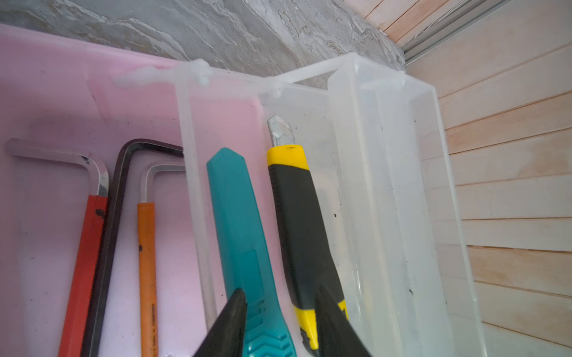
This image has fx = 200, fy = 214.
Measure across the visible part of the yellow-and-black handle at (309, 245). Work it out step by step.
True size ≈ 3.4 cm
Edges: (281, 254), (327, 241)
Size in the image = √((327 − 281)² + (254 − 241)²) = 48 px
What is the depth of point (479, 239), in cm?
41.1
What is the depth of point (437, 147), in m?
0.174
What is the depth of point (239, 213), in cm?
11.6
